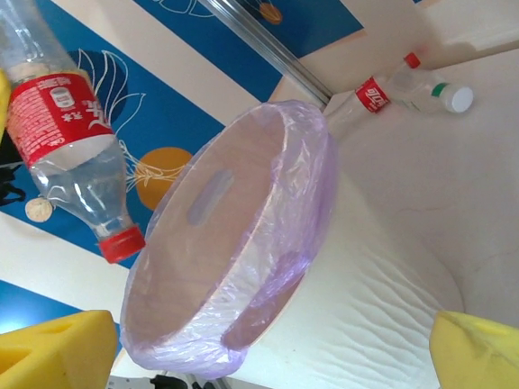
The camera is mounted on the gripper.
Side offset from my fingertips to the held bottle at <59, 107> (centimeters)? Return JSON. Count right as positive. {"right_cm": -13.7}
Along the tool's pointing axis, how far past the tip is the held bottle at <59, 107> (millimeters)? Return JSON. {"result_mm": 158}
